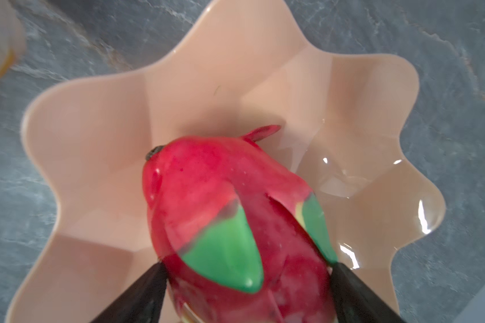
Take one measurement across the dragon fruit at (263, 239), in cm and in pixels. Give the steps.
Real size: about 7.7 cm
Edge pixels: (156, 253), (327, 231)
Apparent size = sqrt((327 - 156)^2 + (253 - 231)^2) = 172 px
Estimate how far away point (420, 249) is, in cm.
24.7
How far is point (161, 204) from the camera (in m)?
0.078
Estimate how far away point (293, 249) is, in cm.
7.9
